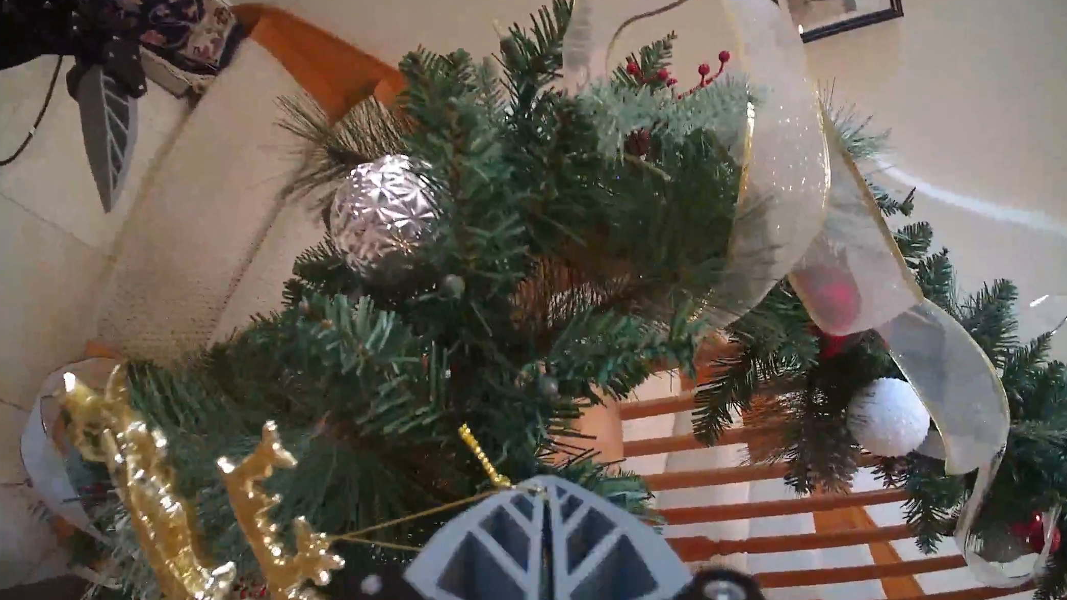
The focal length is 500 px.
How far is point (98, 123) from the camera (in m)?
0.20
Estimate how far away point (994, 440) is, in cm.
33.0
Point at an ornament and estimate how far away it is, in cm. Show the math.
Pixel: (888, 417)
Edges: (866, 385), (908, 453)
Size in pixels = √((908 - 866)² + (453 - 385)²) = 80 px
Real size ≈ 6.9 cm
Distance = focal length · real size / size in pixels = 500 · 6.9 / 80 = 43.1 cm
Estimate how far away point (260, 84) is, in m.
1.30
